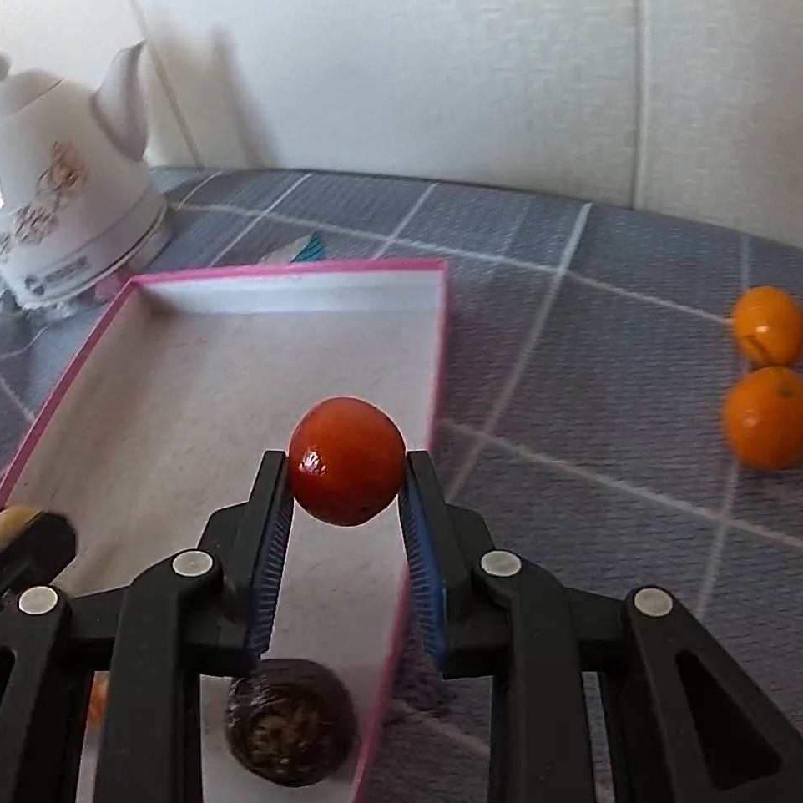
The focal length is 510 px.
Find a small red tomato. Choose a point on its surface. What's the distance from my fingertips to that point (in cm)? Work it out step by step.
Where the fingertips would meet: pixel (348, 470), depth ≈ 12.9 cm
Small red tomato: pixel (348, 456), depth ≈ 10.6 cm
Ahead = object depth - fingertip depth = 10.6 - 12.9 = -2.3 cm
Right of the fingertips ≈ 0.0 cm
Down from the fingertips ≈ -1.0 cm
Straight-line distance = √(ahead² + right² + down²) = √((-2.3)² + 0.0² + (-1.0)²) = 2.5 cm
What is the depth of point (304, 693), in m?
0.121
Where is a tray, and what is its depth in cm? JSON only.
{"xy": [199, 370], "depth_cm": 26.5}
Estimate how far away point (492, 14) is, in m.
0.248
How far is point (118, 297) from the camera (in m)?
0.282
